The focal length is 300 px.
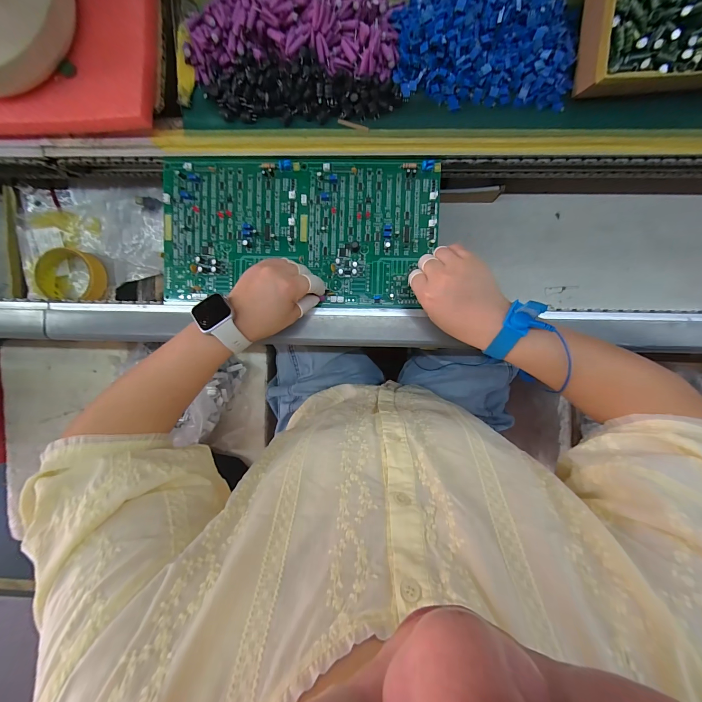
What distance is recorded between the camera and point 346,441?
0.977 feet

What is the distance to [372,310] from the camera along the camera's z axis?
1.267 ft

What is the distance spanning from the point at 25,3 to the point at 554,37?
1.920 feet

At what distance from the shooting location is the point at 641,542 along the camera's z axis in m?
0.21

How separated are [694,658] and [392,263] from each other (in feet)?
1.24

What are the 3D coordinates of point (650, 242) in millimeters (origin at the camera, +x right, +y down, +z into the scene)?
(459, -166, 465)

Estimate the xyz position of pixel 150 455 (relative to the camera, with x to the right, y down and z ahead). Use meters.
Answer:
(-0.190, 0.098, 0.287)

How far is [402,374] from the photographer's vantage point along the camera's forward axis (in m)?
0.60

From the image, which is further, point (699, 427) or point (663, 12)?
point (663, 12)

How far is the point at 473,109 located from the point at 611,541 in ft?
1.48

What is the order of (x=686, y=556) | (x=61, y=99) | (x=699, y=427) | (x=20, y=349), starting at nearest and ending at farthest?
1. (x=686, y=556)
2. (x=699, y=427)
3. (x=61, y=99)
4. (x=20, y=349)

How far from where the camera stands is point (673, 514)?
0.682 ft

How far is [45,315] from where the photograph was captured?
399mm

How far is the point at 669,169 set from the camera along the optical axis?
389 mm

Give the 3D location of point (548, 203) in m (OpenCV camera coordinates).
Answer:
(0.302, -0.225, 0.464)

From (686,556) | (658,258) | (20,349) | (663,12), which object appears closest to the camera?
(686,556)

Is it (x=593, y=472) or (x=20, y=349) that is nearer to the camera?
(x=593, y=472)

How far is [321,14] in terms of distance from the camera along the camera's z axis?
0.34 m

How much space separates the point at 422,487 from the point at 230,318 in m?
0.23

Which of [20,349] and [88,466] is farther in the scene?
[20,349]

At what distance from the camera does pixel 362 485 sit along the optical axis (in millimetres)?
253

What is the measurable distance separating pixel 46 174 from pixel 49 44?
0.17m

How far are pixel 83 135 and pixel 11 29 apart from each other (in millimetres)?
97
